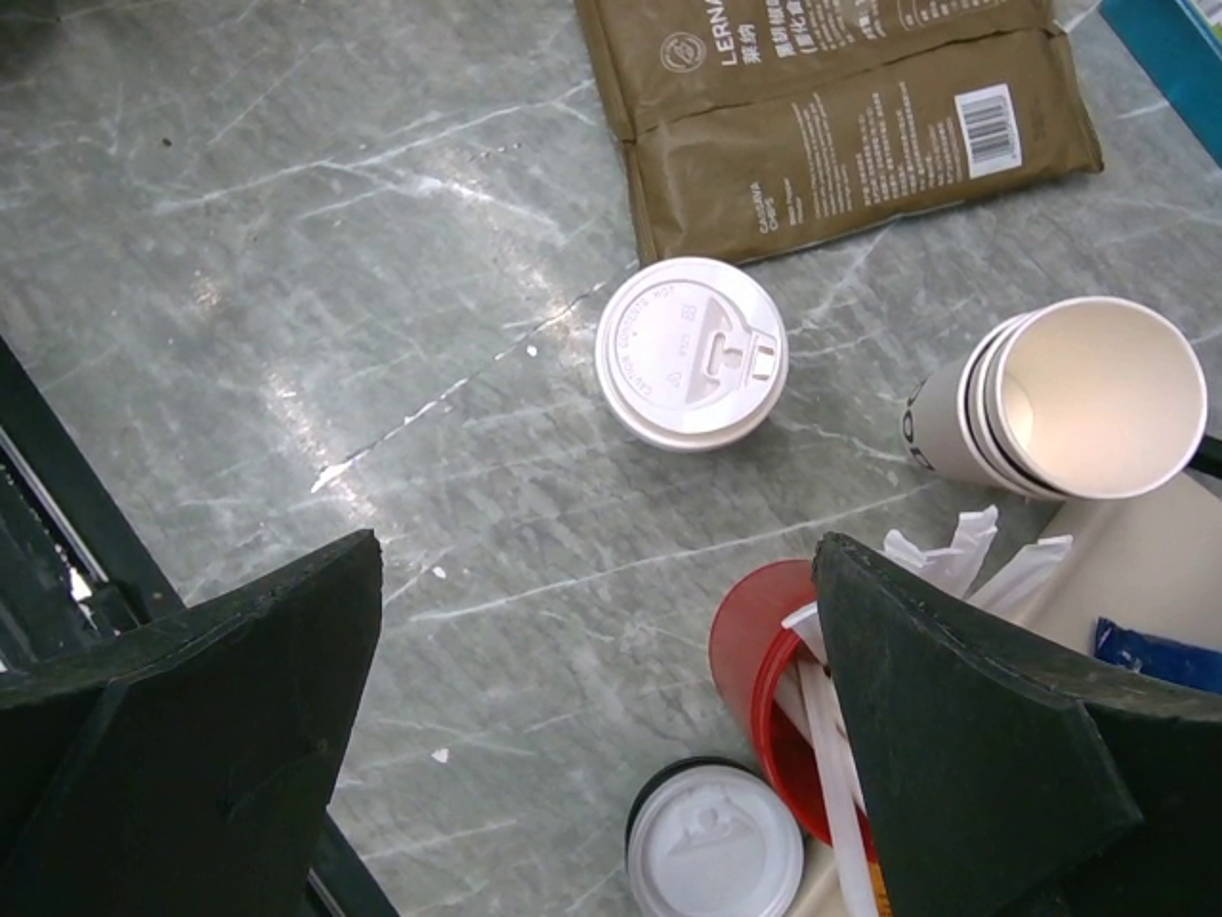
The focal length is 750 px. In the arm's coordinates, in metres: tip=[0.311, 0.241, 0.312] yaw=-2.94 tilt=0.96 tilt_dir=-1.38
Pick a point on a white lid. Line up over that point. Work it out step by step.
White lid: at (694, 348)
Going straight down, the gripper lands at: (612, 528)
Gap right in the image: about 0.037 m
Gap up in the image: about 0.082 m
Image right, in the arm's axes = (cos(yaw), sin(yaw)) = (cos(-2.94), sin(-2.94)) = (-0.980, -0.200)
Image up, in the arm's axes = (-sin(yaw), cos(yaw)) = (0.200, -0.980)
Move = gap right * image right + gap up * image up = 0.037 * (-0.980, -0.200) + 0.082 * (0.200, -0.980) = (-0.020, -0.088) m
Target = tip + move = (0.311, 0.241) + (-0.020, -0.088) = (0.291, 0.153) m
Distance to move = sqrt((-0.020)^2 + (-0.088)^2) = 0.090 m
Lined up before the move (within 0.02 m)? 0.090 >= 0.02, so no
